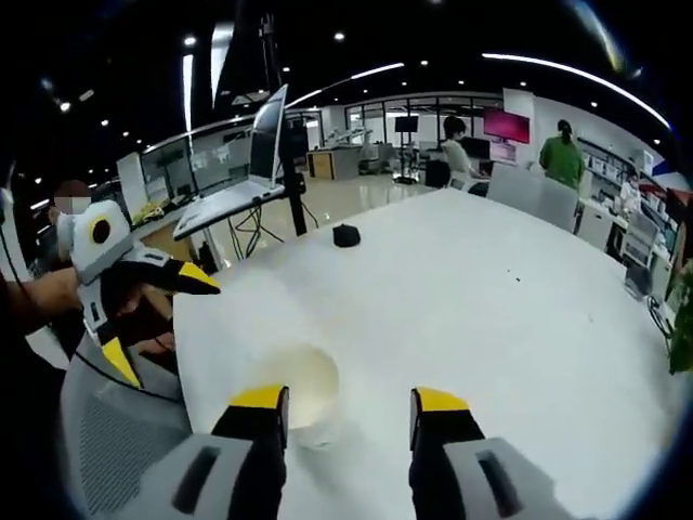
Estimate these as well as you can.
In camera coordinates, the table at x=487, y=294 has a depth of 14.0 inches.
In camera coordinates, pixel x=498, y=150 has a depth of 78.2 inches.
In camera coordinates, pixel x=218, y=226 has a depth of 115.4 inches.
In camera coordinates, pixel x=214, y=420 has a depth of 8.1 inches.
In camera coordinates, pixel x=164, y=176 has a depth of 152.4 inches.
